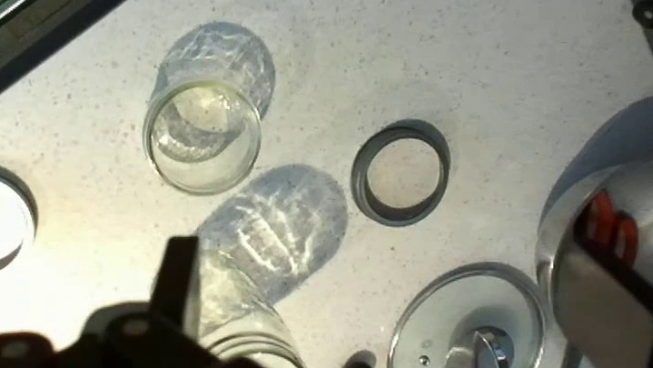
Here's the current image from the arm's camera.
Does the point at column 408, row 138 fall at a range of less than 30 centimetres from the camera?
nope

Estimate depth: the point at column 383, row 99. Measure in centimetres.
57.4

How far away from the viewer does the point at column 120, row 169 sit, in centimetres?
50.3

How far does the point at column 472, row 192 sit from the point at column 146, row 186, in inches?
11.8

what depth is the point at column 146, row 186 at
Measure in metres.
0.514

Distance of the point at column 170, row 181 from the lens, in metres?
0.518

